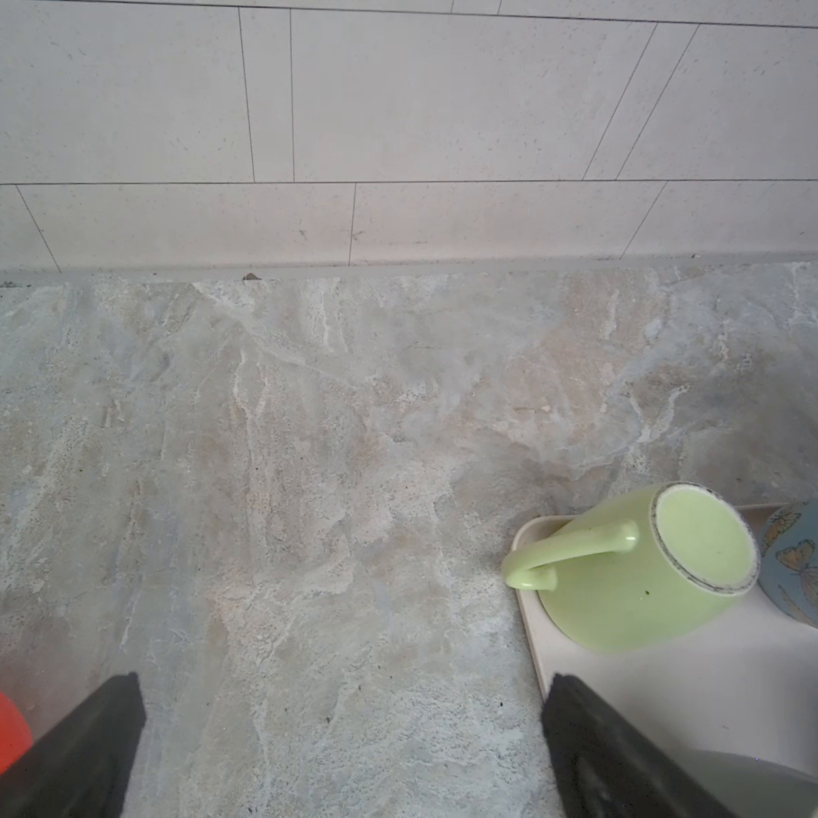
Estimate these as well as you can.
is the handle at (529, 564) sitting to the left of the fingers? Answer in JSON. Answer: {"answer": false}
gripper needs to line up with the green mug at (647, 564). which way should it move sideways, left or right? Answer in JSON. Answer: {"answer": "right"}
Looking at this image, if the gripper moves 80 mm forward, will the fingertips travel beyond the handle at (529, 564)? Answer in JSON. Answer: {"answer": false}
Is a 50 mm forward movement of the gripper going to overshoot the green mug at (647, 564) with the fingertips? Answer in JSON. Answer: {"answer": false}
